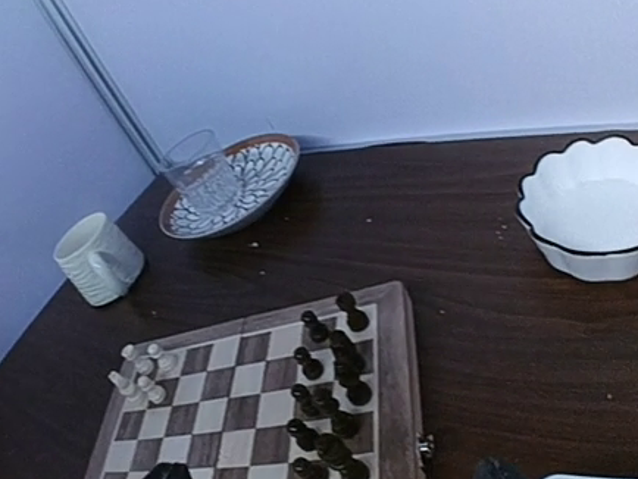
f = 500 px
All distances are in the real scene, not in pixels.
point-to-point distance the spot at pixel (619, 182)–the spot at pixel (83, 462): 55.7 cm
the spot at pixel (19, 348) camera distance: 63.2 cm
the spot at pixel (485, 141) depth from viewpoint: 52.5 cm
dist the spot at pixel (485, 141) to the spot at pixel (393, 90): 13.1 cm
the spot at pixel (393, 90) camera range: 57.9 cm
